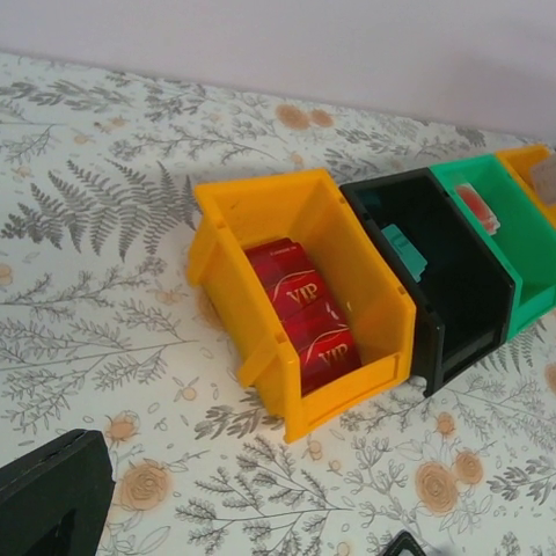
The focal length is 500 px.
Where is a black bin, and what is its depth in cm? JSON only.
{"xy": [461, 292], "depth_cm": 48.7}
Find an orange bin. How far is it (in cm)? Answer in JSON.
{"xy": [291, 205], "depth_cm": 41.8}
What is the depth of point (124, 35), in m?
0.46
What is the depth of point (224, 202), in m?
0.36
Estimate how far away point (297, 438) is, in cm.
33.6
